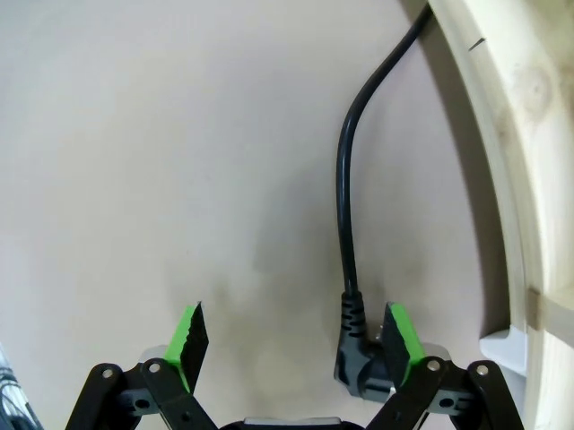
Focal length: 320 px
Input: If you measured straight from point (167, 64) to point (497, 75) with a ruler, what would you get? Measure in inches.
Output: About 7.1 inches.
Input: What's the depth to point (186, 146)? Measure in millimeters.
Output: About 180 millimeters.
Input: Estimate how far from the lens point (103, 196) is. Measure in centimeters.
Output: About 18.4 centimeters.
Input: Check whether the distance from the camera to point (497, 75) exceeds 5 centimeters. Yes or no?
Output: Yes.
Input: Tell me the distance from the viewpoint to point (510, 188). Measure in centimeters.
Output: About 12.1 centimeters.
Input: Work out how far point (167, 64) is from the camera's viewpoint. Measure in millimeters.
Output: About 176 millimeters.
